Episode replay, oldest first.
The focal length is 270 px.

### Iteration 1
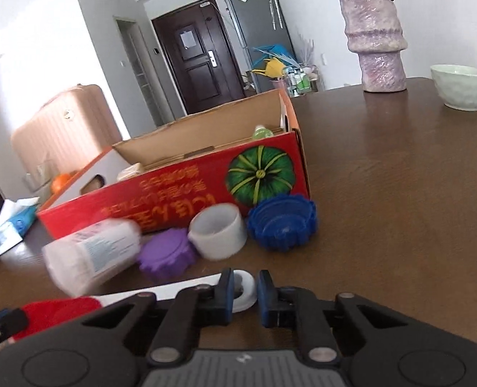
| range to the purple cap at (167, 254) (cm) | 21.0 |
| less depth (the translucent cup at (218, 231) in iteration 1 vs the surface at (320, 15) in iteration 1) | translucent cup at (218, 231) in iteration 1 |

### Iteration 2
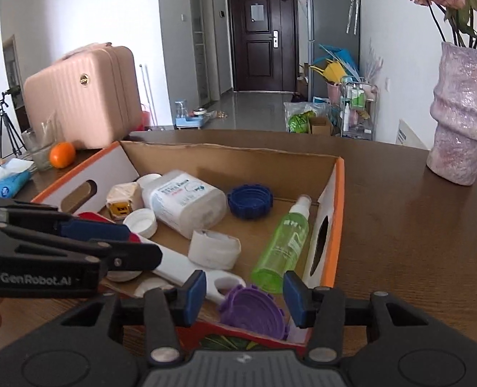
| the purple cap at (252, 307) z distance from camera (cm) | 14.3 |
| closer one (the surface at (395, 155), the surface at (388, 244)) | surface at (388, 244) |
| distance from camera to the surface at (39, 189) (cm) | 44.0 |
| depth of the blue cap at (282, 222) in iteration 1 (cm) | 19.4 |
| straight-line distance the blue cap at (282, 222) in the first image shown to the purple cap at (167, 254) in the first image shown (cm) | 9.6 |
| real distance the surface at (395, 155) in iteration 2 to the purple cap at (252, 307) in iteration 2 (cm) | 45.3 |
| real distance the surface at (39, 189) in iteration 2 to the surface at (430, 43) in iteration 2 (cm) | 138.7 |
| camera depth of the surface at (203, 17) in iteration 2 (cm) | 334.5 |
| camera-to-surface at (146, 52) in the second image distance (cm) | 246.0 |
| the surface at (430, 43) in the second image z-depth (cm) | 77.0 |
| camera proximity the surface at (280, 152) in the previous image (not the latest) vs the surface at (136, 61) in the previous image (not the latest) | surface at (280, 152) in the previous image (not the latest) |
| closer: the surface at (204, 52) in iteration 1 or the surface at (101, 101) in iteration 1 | surface at (101, 101) in iteration 1 |
